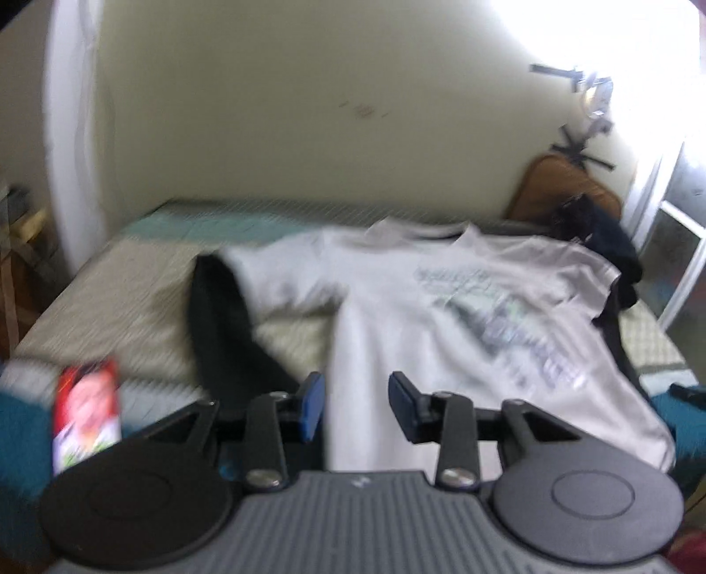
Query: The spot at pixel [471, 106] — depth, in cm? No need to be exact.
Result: 55 cm or so.
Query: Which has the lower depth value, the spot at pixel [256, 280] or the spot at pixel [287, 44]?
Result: The nearer one is the spot at pixel [256, 280].
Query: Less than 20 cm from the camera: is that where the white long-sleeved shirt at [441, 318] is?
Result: nope
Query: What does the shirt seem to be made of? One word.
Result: Fabric
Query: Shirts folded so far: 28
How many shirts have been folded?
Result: 28 shirts
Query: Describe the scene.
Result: A white shirt with dark sleeve sections and a printed front is spread out on a bed with a patterned cover. A black gripper reaches in from the bottom, with a small colourful packet or card to its left. Behind the bed are a pale wall, a brown rounded object and a bright window area on the right.
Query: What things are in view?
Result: A shirt, a bed with a patterned cover, a black gripper, a colourful packet or card, a brown rounded object, a dark bundle and a pale wall.
